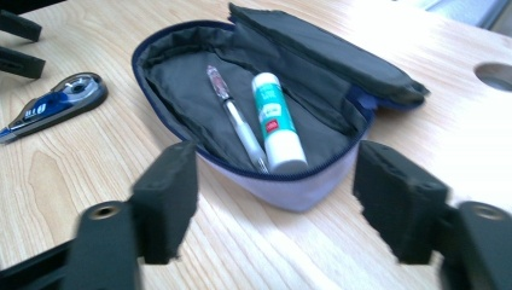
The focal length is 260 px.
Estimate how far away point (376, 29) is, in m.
0.33
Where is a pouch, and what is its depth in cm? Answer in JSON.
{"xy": [339, 81], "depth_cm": 20.6}
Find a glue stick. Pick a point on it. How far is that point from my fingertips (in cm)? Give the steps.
Where the fingertips would meet: at (276, 160), depth ~ 11.2 cm
Glue stick: at (283, 148), depth ~ 17.7 cm
Ahead = object depth - fingertip depth = 17.7 - 11.2 = 6.5 cm
Right of the fingertips ~ 1.0 cm
Down from the fingertips ~ -0.4 cm
Straight-line distance = sqrt(ahead**2 + right**2 + down**2) = sqrt(6.5**2 + 1.0**2 + (-0.4)**2) = 6.6 cm
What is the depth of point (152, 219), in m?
0.07
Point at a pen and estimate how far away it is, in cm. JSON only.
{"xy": [255, 151], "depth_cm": 19.8}
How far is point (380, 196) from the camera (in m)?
0.08
